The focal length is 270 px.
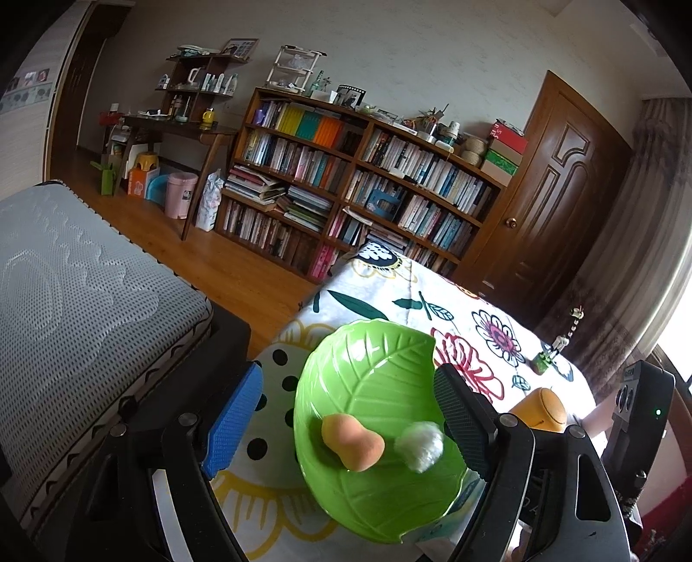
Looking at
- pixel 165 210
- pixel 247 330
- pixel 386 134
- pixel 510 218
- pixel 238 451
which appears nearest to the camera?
pixel 238 451

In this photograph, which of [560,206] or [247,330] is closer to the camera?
[247,330]

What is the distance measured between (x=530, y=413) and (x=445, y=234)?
134.3 centimetres

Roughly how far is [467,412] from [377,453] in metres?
0.131

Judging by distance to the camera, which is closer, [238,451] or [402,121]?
[238,451]

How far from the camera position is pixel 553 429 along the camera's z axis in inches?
8.24

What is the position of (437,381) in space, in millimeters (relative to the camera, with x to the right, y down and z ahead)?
(40, 39, 109)

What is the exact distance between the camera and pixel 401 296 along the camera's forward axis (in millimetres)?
459

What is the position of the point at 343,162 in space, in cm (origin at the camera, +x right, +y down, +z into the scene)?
(-2.3, -75.2, 140.8)

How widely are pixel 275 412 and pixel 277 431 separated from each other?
0.75 inches

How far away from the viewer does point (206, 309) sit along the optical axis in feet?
2.235

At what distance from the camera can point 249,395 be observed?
99 mm

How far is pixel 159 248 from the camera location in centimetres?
135.5

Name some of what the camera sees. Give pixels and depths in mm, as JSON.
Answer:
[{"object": "orange makeup sponge", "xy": [353, 441], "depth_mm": 182}, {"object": "white cotton ball", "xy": [422, 445], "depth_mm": 183}, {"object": "green leaf-shaped dish", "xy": [372, 381], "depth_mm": 282}]

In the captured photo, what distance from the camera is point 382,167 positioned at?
136.9 cm

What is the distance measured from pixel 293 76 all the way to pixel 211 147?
0.676m

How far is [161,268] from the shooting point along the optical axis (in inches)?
27.74

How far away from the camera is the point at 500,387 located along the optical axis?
1.159 ft
